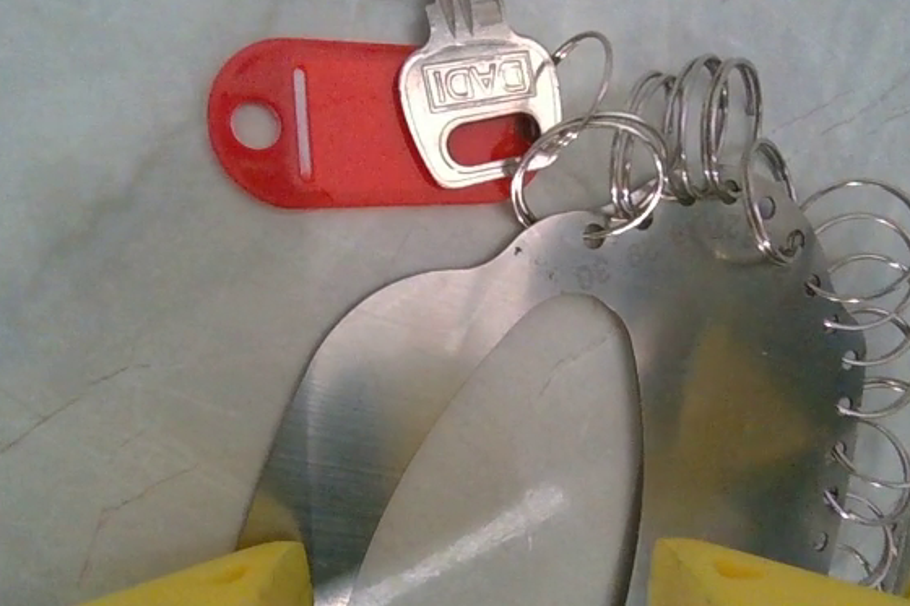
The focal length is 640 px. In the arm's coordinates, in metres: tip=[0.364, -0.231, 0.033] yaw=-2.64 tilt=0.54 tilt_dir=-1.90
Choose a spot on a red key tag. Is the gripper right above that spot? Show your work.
Red key tag: pixel (343, 151)
Going straight down, the gripper lands at: (446, 539)
Error right in the image ~ -0.016 m
Error up in the image ~ 0.060 m
Image right, in the arm's axes = (cos(yaw), sin(yaw)) = (cos(-2.64), sin(-2.64)) = (-0.877, -0.481)
Image up, in the arm's axes = (-sin(yaw), cos(yaw)) = (0.481, -0.877)
Move = error right * image right + error up * image up = -0.016 * (-0.877, -0.481) + 0.060 * (0.481, -0.877) = (0.043, -0.045) m
Goal = tip + move = (0.364, -0.231) + (0.043, -0.045) = (0.407, -0.276) m
Distance to move = sqrt(0.043**2 + (-0.045)**2) = 0.062 m
Lined up (within 0.02 m)? 0.062 >= 0.02, so no
